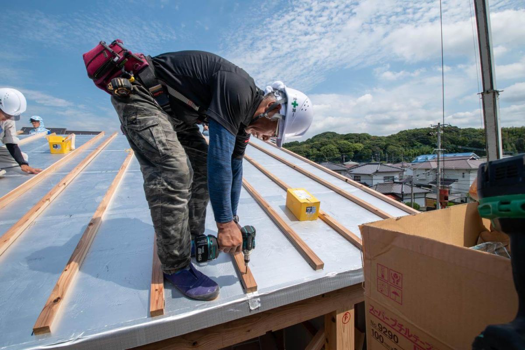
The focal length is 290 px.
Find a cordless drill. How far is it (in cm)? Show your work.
Location: (212, 245)
Edge pixels: (191, 250), (254, 241)
Size in pixels = √((254 - 191)² + (250 - 241)²) = 64 px
Physical size ≈ 26.9 cm
Distance from the camera = focal length · physical size / size in pixels = 290 · 26.9 / 64 = 121.9 cm
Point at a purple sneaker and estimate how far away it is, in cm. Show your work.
Location: (194, 284)
Edge pixels: (164, 273), (218, 293)
Size in pixels = √((218 - 164)² + (293 - 273)²) = 58 px
Physical size ≈ 22.6 cm
Distance from the camera = focal length · physical size / size in pixels = 290 · 22.6 / 58 = 113.0 cm
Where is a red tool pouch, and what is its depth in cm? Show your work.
Location: (112, 63)
Edge pixels: (85, 66), (145, 59)
Size in pixels = √((145 - 85)² + (66 - 59)²) = 60 px
Physical size ≈ 23.9 cm
Distance from the camera = focal length · physical size / size in pixels = 290 · 23.9 / 60 = 115.5 cm
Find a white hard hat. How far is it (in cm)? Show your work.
Location: (290, 112)
Edge pixels: (281, 82), (296, 137)
Size in pixels = √((296 - 281)² + (137 - 82)²) = 57 px
Physical size ≈ 26.6 cm
Distance from the camera = focal length · physical size / size in pixels = 290 · 26.6 / 57 = 135.3 cm
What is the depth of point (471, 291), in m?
0.712
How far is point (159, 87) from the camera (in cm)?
118.6
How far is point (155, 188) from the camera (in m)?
1.108
